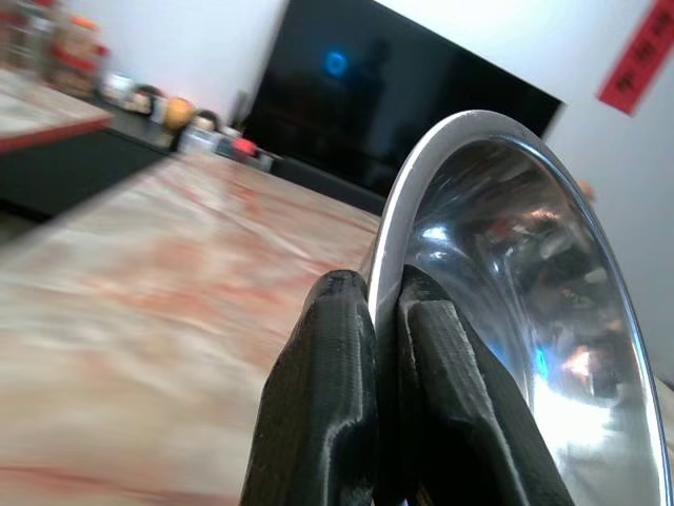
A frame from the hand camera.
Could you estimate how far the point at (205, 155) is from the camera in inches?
Approx. 32.5 in

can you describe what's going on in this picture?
a black gripper is pinching the rim of a shiny metal bowl above a table with a pinkish, marbled surface. behind it there's a big dark screen and a blurry cluster of small items near the table's far edge. a red strip with dark markings hangs on the pale wall at the upper right.

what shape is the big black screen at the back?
it's a rectangle.

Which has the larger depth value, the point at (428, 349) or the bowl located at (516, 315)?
The bowl located at (516, 315)

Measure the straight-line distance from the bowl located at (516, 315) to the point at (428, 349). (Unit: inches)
Approx. 5.4 in

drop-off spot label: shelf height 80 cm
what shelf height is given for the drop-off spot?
80 cm

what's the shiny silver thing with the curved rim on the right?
it looks like a metal bowl.

